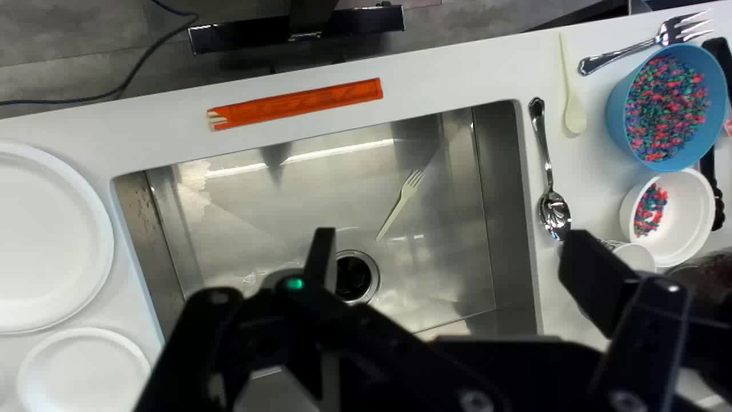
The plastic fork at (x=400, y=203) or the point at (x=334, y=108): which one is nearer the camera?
Pretty sure it's the point at (x=334, y=108).
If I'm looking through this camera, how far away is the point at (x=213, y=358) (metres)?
I'd say 0.087 metres.
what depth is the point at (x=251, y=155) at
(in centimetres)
Close to 70.2 centimetres.
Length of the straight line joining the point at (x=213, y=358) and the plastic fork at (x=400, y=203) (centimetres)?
~69.7 centimetres
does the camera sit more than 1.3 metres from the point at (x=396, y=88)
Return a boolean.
False
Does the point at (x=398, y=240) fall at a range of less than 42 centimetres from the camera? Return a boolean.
False
